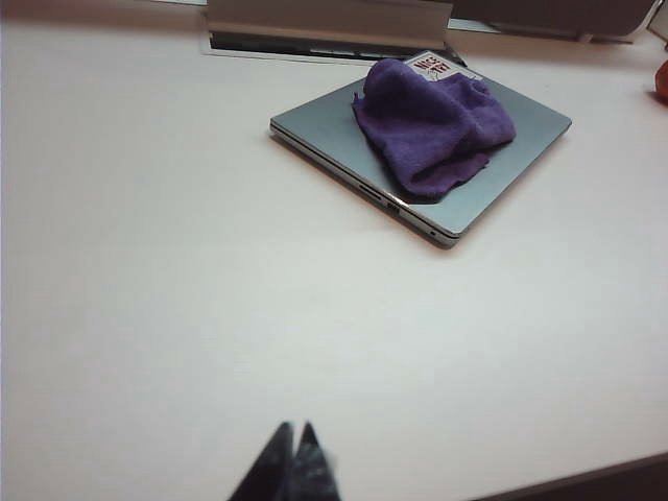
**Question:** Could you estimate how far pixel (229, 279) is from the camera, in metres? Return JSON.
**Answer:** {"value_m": 0.358}

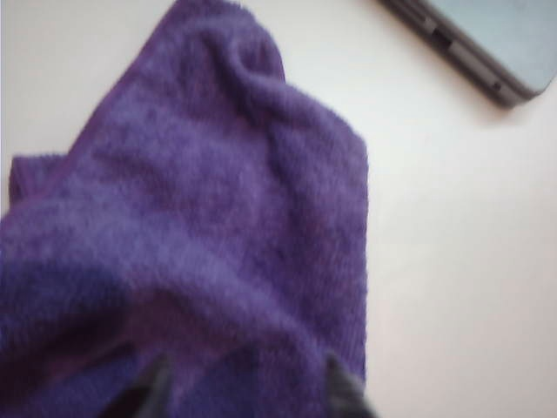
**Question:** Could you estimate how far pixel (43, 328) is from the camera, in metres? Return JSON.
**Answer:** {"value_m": 0.118}

